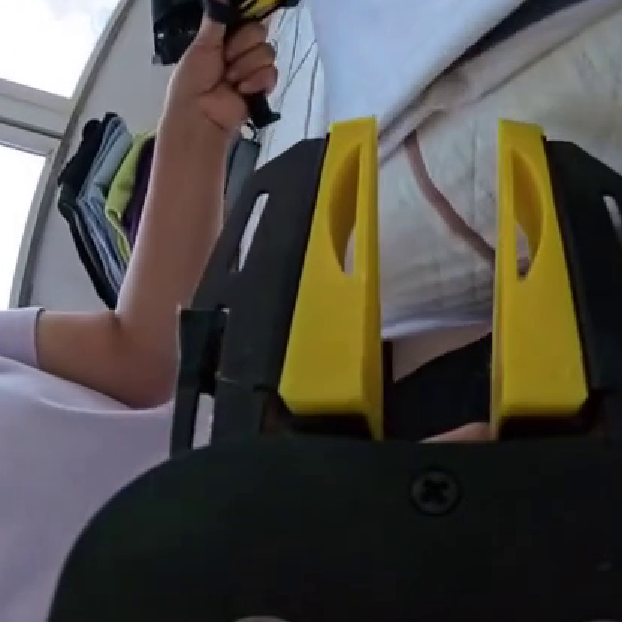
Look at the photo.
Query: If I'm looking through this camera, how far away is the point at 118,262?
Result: approximately 71.0 centimeters
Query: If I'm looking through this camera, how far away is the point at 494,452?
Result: approximately 5.3 centimeters
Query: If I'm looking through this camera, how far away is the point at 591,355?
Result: approximately 6.0 centimeters
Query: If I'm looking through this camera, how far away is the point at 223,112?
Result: approximately 29.6 centimeters
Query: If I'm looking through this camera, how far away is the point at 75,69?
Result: approximately 120.2 centimeters
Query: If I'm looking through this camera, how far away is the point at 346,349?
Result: approximately 7.3 centimeters
